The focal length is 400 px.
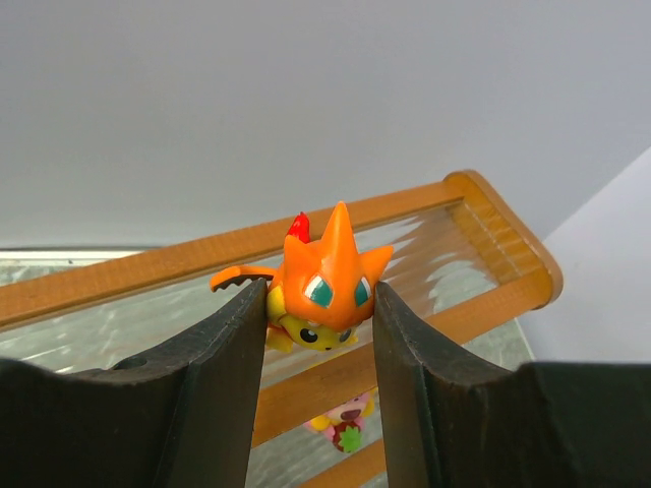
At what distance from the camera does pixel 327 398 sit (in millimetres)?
177

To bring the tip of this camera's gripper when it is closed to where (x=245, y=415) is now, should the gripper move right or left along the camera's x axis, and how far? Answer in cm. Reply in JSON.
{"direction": "left", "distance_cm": 1.9}

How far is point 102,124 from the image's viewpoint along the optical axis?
333mm

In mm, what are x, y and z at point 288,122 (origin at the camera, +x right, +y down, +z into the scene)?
(-41, -108, 361)

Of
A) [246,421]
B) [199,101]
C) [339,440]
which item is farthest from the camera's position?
[199,101]

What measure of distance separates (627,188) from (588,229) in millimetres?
71

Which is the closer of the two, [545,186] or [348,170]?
[348,170]

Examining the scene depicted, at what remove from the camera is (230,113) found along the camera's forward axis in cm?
34.3

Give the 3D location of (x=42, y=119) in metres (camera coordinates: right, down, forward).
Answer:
(-0.235, -0.099, 0.319)

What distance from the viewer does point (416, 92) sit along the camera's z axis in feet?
1.158

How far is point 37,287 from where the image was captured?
17.3 centimetres

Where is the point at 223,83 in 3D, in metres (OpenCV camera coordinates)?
(-0.088, -0.127, 0.318)

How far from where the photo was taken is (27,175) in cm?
36.5

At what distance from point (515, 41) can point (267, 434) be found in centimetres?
34.2

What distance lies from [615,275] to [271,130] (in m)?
0.458

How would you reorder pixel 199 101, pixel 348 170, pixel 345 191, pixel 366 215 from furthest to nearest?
pixel 345 191
pixel 348 170
pixel 199 101
pixel 366 215

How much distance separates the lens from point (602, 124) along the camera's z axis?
0.421 metres

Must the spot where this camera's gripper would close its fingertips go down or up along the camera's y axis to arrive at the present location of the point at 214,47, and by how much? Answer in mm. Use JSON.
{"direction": "up", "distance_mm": 162}

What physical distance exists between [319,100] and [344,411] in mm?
250

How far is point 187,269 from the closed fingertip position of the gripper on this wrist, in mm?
81

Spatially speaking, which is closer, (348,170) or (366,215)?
(366,215)

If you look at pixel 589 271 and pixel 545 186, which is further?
pixel 589 271

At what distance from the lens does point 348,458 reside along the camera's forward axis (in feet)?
0.942

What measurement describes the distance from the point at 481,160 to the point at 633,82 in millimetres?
151

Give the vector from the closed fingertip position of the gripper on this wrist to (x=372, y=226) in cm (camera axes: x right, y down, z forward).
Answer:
(3.0, -2.8, 10.0)

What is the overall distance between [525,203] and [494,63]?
240 millimetres

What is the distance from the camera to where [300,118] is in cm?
36.0
